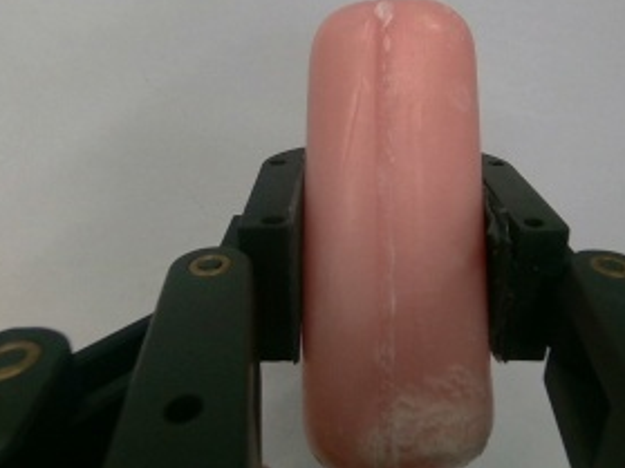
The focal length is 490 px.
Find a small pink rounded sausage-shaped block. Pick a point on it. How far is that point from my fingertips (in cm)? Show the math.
Where the fingertips would meet: at (373, 180), depth ≈ 10.8 cm
Small pink rounded sausage-shaped block: at (395, 354), depth ≈ 6.6 cm
Forward = object depth - fingertip depth = 6.6 - 10.8 = -4.2 cm
Right of the fingertips ≈ 0.1 cm
Down from the fingertips ≈ 2.6 cm
Distance = sqrt(forward^2 + right^2 + down^2) = sqrt((-4.2)^2 + 0.1^2 + 2.6^2) = 4.9 cm
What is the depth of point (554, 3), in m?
0.194
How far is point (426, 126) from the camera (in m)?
0.072
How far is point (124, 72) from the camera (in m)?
0.172
